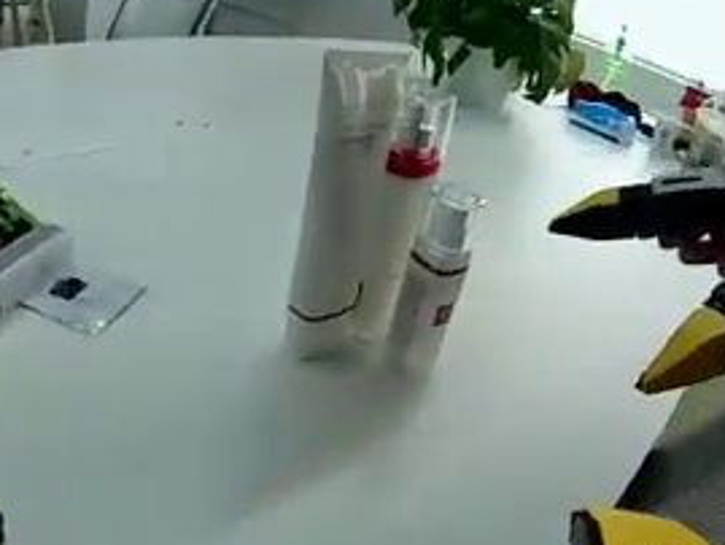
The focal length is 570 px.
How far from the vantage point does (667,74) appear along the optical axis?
2.08 metres

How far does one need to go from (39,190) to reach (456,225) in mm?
386

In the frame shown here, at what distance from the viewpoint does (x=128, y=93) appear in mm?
754

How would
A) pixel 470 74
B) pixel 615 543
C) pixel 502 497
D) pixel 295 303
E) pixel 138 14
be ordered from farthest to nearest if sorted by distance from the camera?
pixel 138 14 > pixel 470 74 > pixel 295 303 > pixel 502 497 > pixel 615 543

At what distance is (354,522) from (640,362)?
29.6 centimetres

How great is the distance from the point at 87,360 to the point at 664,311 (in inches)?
20.34

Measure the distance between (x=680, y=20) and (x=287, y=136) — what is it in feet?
7.04

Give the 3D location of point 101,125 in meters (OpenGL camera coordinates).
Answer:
(-0.313, 0.179, -0.621)

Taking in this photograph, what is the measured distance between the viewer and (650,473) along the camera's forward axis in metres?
0.34

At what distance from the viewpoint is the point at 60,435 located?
0.26 metres

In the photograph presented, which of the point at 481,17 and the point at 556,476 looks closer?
the point at 556,476

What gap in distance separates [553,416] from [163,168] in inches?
17.03

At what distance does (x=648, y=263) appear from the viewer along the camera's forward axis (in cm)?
61.7

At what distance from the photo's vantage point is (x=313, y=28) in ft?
10.57

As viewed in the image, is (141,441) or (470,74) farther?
(470,74)

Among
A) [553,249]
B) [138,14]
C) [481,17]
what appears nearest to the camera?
[553,249]

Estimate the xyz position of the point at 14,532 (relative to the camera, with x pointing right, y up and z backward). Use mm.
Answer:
(-152, -120, -201)

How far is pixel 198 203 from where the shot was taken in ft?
1.64

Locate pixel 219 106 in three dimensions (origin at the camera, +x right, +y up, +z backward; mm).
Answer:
(-199, 235, -763)

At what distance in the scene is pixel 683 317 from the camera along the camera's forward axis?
20.52 inches

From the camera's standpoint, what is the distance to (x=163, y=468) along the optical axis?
25.9cm

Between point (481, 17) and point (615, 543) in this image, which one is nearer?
point (615, 543)

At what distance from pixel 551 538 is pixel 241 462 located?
0.17 metres
